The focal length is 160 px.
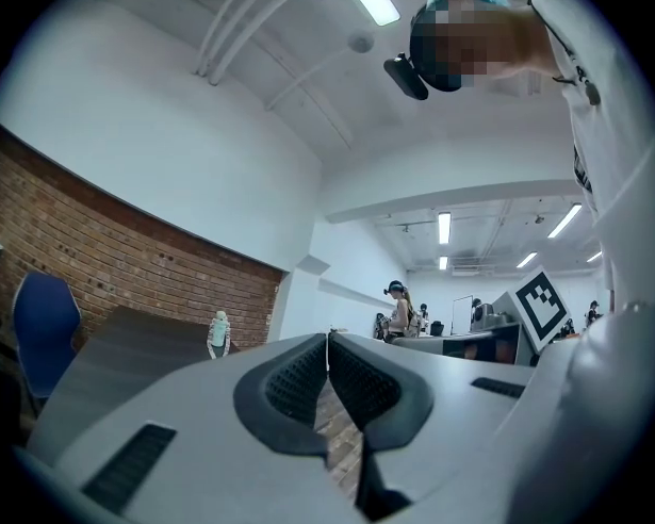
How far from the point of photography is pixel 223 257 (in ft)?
4.593

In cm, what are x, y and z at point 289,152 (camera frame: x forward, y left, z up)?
(182.3, 49.7, 142.5)

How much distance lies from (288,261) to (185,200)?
1.196 meters

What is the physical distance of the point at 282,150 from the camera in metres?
1.740

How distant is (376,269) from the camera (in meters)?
4.010

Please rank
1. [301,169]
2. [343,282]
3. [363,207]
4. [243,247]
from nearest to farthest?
[243,247] → [363,207] → [301,169] → [343,282]

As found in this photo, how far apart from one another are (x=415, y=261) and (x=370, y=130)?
5.084 m

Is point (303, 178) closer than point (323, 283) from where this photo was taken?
Yes

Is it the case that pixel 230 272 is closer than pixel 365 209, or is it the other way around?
pixel 230 272

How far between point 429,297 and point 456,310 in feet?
6.853

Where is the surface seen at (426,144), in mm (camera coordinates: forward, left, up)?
(1384, -1113, 1297)

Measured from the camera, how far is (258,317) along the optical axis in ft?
5.573

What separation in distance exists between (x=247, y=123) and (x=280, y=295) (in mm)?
2037

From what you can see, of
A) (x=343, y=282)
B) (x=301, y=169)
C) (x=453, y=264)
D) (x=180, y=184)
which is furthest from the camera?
(x=453, y=264)

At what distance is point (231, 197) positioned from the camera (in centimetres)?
130.5

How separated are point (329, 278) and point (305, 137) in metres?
2.178

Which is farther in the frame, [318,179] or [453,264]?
[453,264]

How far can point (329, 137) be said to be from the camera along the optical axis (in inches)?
77.60

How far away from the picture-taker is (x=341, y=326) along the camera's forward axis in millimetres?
2983

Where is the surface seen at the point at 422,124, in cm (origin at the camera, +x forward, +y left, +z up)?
(147.7, -121.3, 172.8)

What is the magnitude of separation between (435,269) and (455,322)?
2.791 metres

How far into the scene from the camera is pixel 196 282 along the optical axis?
1.201m

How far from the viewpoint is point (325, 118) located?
1.688 m
